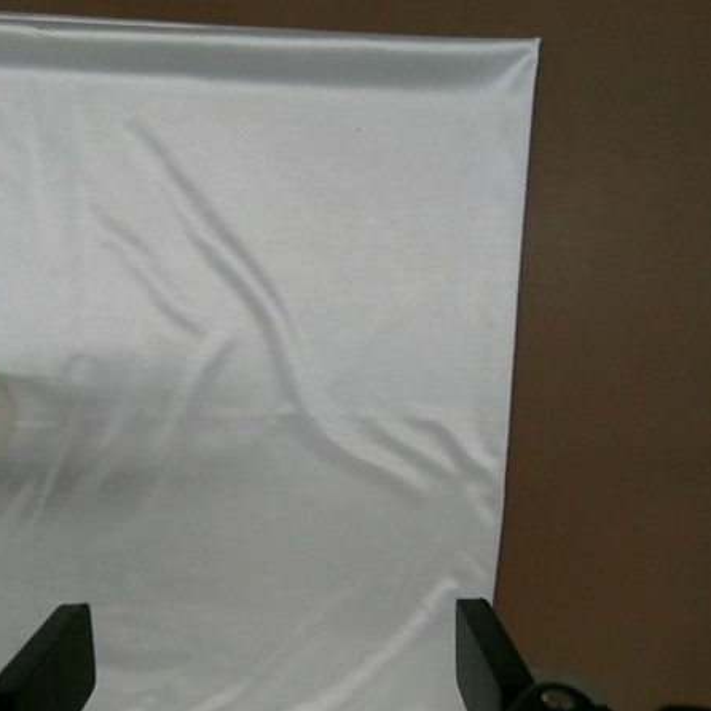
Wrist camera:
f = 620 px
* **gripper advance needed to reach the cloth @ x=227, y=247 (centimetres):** 40.2
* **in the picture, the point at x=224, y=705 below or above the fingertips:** below
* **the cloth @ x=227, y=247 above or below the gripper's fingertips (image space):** above
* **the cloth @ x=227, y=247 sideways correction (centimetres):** left 6.5
